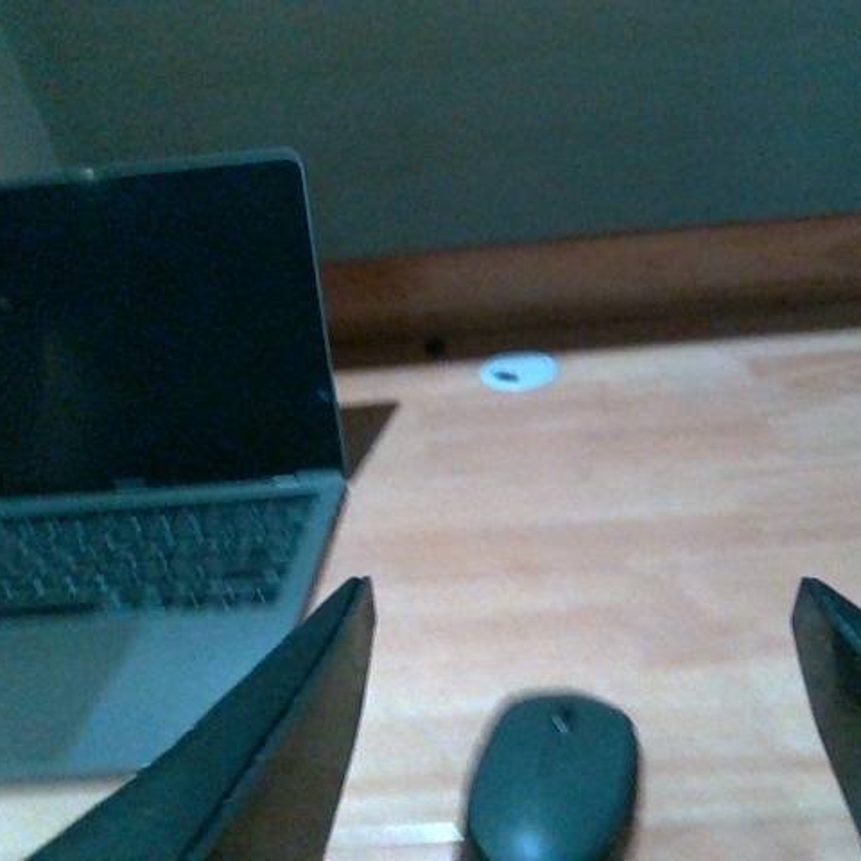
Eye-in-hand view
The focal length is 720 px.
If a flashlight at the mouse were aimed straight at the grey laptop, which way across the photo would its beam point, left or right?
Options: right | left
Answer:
left
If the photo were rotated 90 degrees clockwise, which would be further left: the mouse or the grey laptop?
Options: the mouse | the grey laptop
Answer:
the mouse
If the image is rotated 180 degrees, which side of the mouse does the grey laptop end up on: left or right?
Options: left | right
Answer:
right
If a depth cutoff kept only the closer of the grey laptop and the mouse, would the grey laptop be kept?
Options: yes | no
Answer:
no
